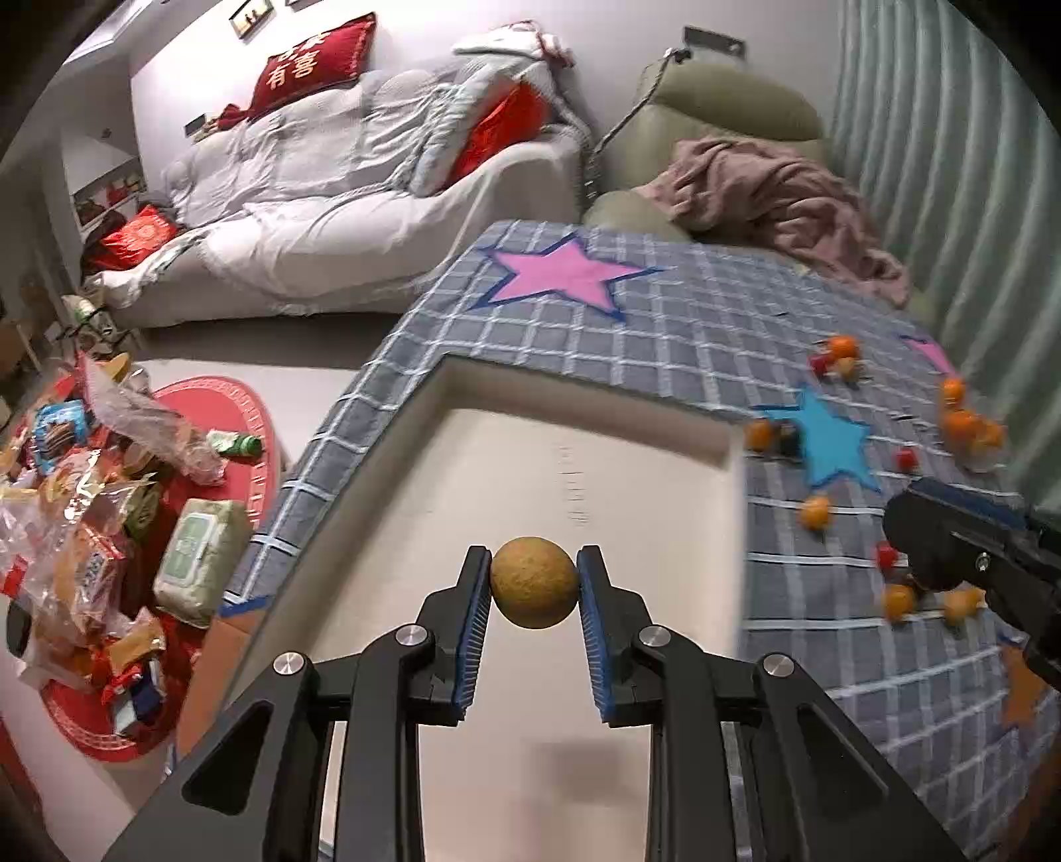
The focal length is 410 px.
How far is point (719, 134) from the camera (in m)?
0.924
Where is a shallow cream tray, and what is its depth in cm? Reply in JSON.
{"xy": [491, 453], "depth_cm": 25.9}
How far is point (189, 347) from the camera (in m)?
1.361
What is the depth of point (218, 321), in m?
1.444
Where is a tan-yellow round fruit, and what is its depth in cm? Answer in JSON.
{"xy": [532, 573], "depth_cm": 10.4}
